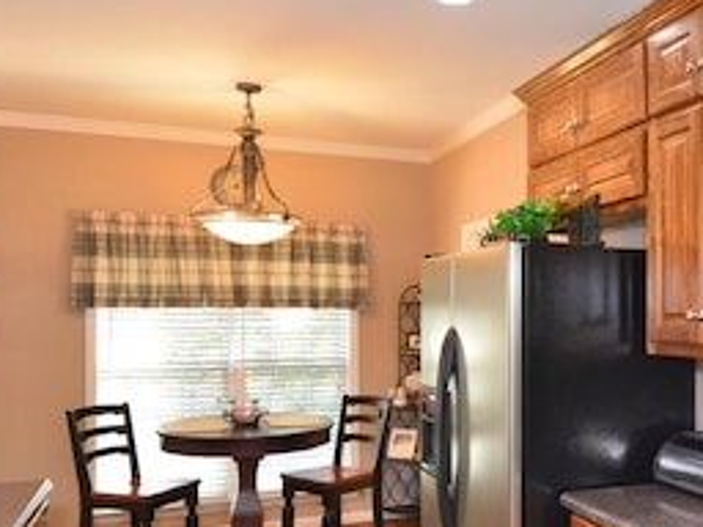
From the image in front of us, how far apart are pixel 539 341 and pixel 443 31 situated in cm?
138

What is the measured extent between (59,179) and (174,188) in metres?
0.64

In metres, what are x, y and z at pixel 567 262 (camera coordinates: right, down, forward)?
(0.73, 0.00, 2.62)

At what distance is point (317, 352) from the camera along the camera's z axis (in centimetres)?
556

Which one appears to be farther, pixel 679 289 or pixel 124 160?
pixel 124 160

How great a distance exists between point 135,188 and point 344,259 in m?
1.35

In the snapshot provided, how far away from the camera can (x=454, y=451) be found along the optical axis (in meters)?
3.00

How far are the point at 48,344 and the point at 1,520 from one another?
9.17 feet

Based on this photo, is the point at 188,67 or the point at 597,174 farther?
the point at 188,67

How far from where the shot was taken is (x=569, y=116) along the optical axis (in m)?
3.23

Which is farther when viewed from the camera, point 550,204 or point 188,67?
point 188,67

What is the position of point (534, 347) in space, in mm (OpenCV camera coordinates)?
(604, 274, 2557)

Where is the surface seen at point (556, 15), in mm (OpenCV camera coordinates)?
(777, -924, 2981)

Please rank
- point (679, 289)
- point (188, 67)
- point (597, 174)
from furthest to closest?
point (188, 67) → point (597, 174) → point (679, 289)

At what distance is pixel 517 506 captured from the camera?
2535mm

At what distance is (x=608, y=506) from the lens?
2.34 metres

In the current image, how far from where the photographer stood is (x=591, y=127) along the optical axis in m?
3.05

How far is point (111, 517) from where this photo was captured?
16.9 ft

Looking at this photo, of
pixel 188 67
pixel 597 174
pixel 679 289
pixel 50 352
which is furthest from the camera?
pixel 50 352

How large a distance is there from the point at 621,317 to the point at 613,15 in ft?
3.71

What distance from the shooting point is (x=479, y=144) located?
489 cm

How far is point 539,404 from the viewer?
255 cm

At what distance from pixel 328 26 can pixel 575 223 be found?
124cm
